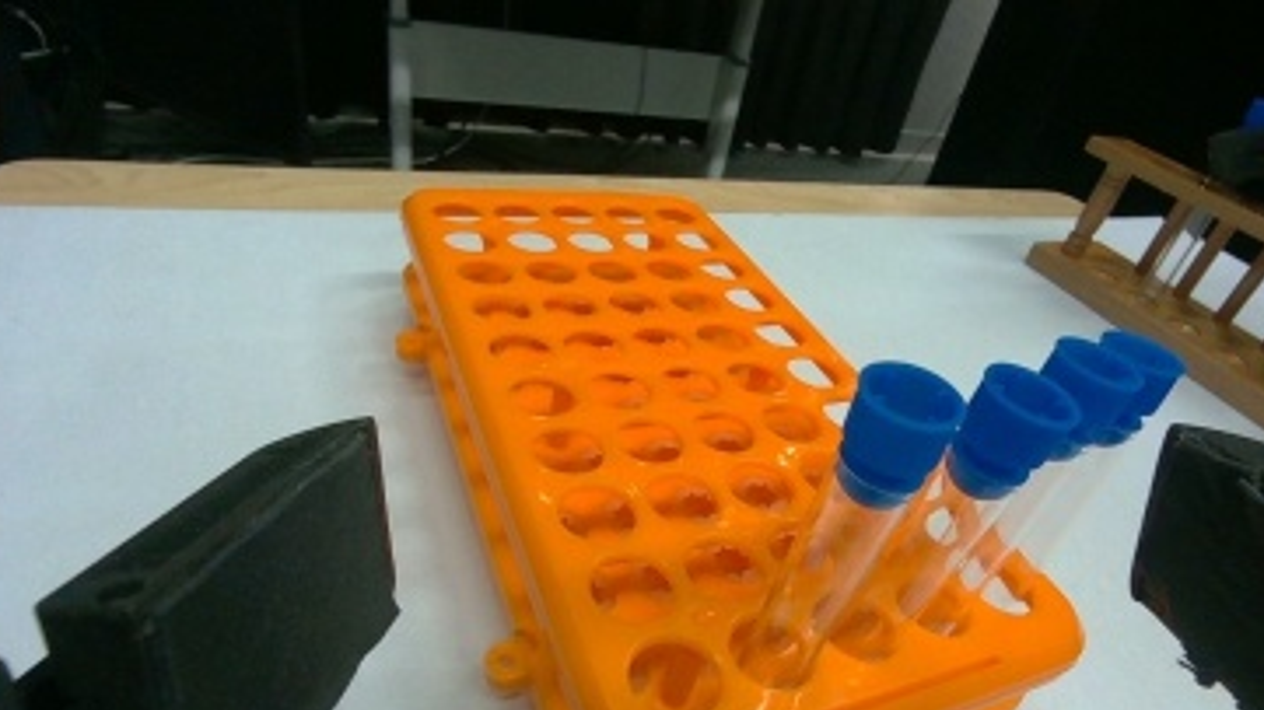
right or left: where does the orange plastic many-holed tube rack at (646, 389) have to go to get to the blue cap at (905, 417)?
Right.
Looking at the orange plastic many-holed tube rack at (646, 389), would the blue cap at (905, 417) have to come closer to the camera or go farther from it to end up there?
Farther.
